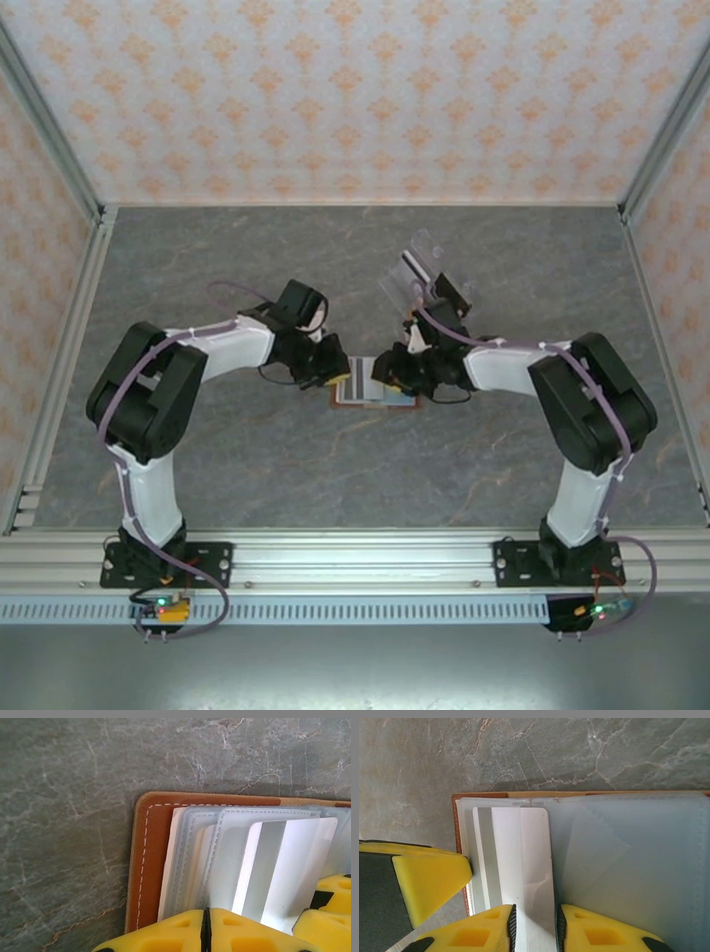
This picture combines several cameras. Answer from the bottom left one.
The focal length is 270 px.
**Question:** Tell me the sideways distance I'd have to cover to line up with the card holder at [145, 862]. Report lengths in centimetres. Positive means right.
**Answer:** -1.8

